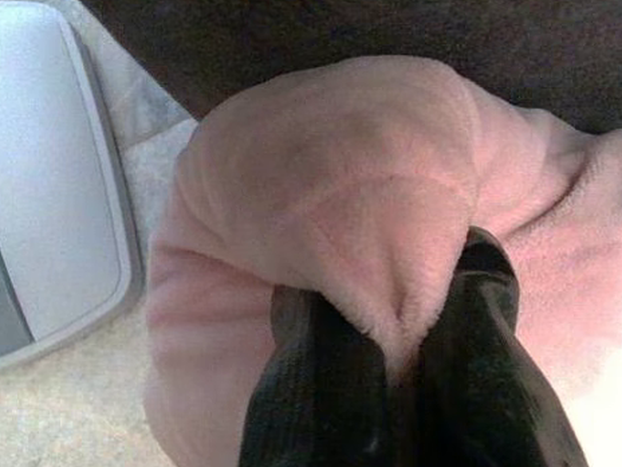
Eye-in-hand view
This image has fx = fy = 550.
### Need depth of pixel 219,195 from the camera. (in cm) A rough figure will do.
About 9 cm.

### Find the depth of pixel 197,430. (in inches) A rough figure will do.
Somewhere near 5 in.

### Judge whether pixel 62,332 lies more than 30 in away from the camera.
Nope.

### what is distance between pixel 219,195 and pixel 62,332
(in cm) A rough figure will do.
29 cm or so.

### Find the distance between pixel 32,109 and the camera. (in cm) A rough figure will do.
35 cm, roughly.

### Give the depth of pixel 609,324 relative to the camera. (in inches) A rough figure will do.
The depth is 4 in.

